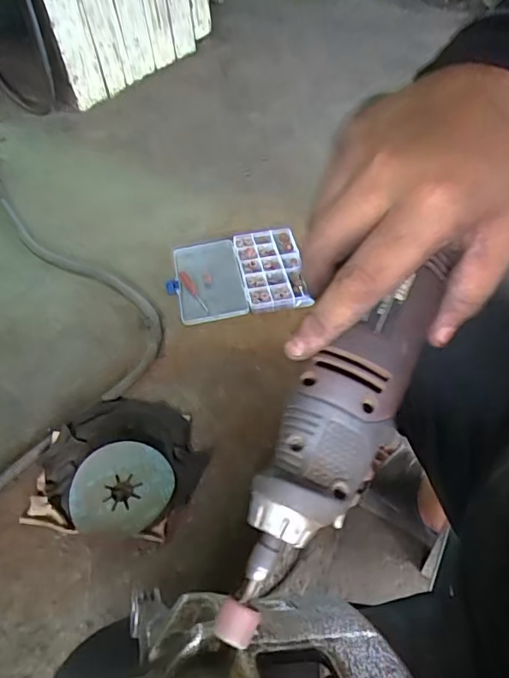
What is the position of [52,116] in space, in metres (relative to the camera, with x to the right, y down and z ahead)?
(-0.469, -0.516, 1.201)

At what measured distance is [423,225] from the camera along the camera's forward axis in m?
0.186

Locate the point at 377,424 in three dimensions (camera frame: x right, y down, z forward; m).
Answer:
(0.050, 0.035, 0.210)

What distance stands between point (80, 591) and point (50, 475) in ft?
0.444

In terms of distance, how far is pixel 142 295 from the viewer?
787mm

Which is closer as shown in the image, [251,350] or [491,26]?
[491,26]

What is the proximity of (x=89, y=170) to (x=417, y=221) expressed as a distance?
1050 mm

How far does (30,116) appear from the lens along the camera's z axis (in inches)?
48.83

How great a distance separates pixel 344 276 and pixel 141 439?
45.5cm

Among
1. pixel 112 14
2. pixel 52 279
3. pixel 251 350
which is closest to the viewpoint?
pixel 251 350

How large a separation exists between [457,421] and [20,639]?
43.0cm

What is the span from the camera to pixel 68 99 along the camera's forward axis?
4.225ft

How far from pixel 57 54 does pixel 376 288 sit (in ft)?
4.263

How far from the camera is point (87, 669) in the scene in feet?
0.924

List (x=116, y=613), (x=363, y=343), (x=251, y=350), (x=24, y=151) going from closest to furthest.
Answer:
(x=363, y=343) → (x=116, y=613) → (x=251, y=350) → (x=24, y=151)

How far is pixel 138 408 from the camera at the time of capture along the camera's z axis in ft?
2.105

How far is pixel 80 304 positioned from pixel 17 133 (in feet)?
2.108

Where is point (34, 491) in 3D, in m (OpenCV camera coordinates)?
(-0.241, 0.168, 0.567)

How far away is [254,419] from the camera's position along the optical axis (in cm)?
63.6

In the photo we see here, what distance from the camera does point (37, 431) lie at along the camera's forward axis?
2.087 feet

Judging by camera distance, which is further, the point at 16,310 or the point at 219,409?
the point at 16,310

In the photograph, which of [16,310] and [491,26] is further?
[16,310]

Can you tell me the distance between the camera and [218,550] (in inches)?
20.92
